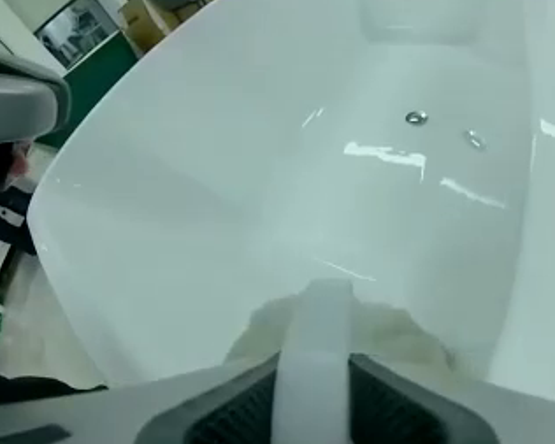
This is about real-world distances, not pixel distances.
If I drew a straight line from the point at x=515, y=339 to the point at x=406, y=76, how long would it be? No need to be exact. Write numbers in words.
Answer: Eighty-four centimetres.
If I drew a straight line from the point at x=422, y=197 to the point at x=164, y=21, how long would it be? No need to be exact. Write numbers in words.
Answer: Two hundred forty-seven centimetres.
If I drew a straight line from the point at x=194, y=2 to the point at x=209, y=120, how long would it be? No need to be exact. Write numbers in words.
Answer: One hundred eighty-two centimetres.
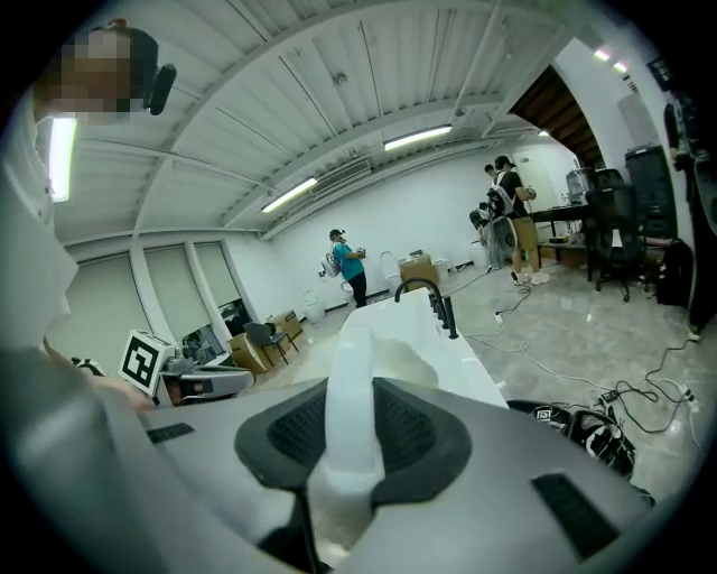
If I drew a straight line from the point at x=322, y=201 to the point at x=429, y=187, how long would it be? No need to be exact. Write numbers in words.
Answer: Two hundred thirty centimetres.
If I drew a straight line from the point at x=430, y=144 to the point at x=374, y=313, how long would it be? No need to be exact. Write numbers in words.
Answer: Three hundred seventy-two centimetres.
If I drew a straight line from the point at x=213, y=313 to the point at x=241, y=343, how long would it be? No need to be exact. Write numbers in words.
Answer: Eighty-two centimetres.
